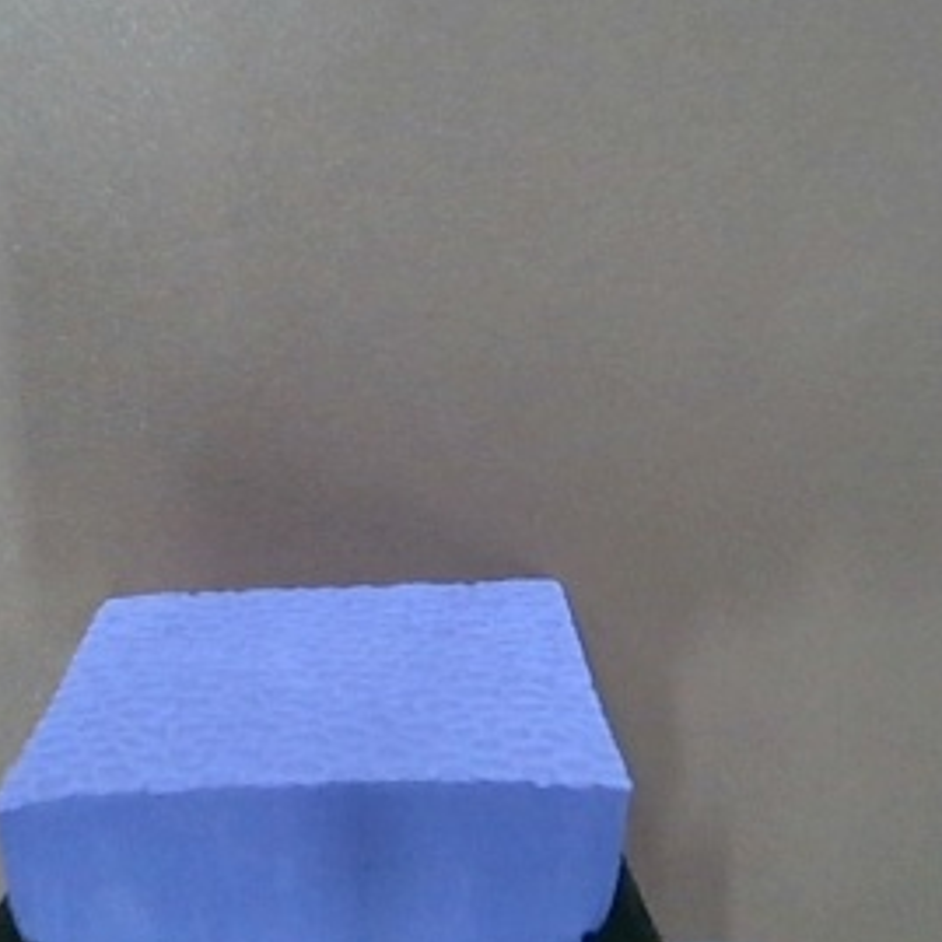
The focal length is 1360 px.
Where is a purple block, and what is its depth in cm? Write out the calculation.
Pixel: (309, 828)
Opposite edges: (12, 898), (607, 898)
Span in the image = 607 - 12 = 595 px
Real span ≈ 5.3 cm
Depth = focal length * real span / span in the image = 1360 * 5.3 / 595 = 12.1 cm
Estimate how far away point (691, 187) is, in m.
0.173
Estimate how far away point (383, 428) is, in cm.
17.7
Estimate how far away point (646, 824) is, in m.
0.186
